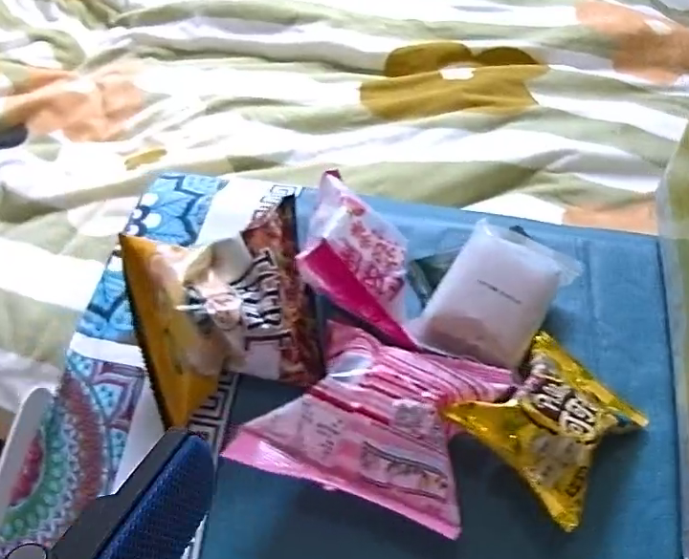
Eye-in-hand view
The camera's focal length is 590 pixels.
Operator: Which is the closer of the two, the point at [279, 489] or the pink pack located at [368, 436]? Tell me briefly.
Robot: The pink pack located at [368, 436] is closest.
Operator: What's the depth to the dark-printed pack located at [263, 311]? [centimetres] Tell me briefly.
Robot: About 34.7 centimeters.
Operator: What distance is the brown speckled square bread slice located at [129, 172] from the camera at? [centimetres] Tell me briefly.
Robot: I can't find the brown speckled square bread slice in this picture.
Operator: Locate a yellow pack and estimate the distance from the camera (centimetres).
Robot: [545, 426], 29.2 centimeters
